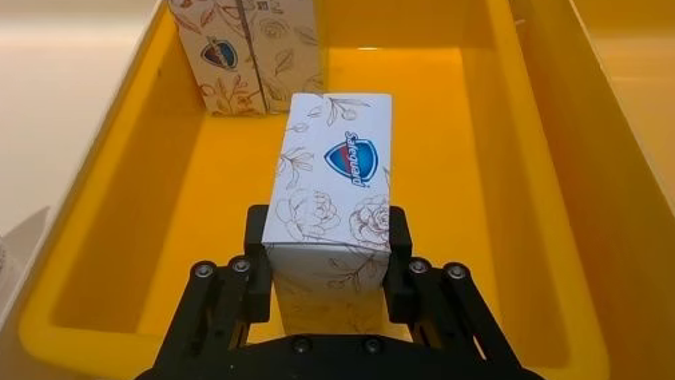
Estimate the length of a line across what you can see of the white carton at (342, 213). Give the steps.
Physical span ≈ 3.4 cm
Edges: (269, 212), (388, 214)
Span in the image = √((388 - 269)² + (214 - 212)²) = 119 px
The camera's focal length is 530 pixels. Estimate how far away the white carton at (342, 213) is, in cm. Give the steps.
Distance from the camera = focal length · physical span / span in the image = 530 · 3.4 / 119 = 15.1 cm
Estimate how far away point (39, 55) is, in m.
0.386
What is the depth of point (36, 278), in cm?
17.6
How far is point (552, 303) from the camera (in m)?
0.163
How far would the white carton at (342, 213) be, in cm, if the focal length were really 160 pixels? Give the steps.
Distance from the camera = focal length · physical span / span in the image = 160 · 3.4 / 119 = 4.6 cm
